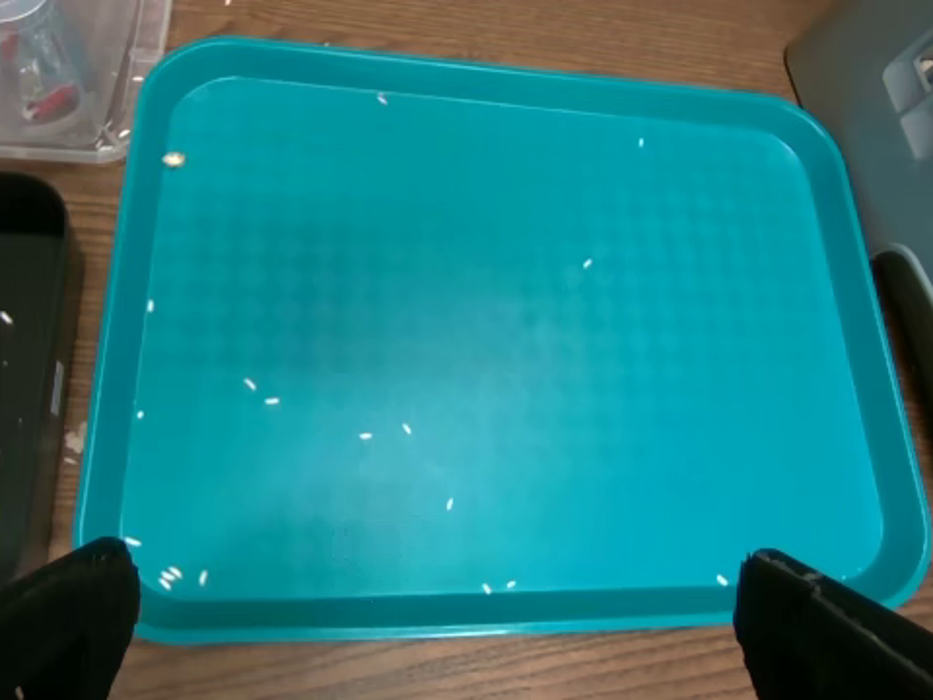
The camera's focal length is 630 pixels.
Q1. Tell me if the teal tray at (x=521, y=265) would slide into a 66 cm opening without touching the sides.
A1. yes

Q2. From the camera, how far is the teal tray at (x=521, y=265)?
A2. 0.345 m

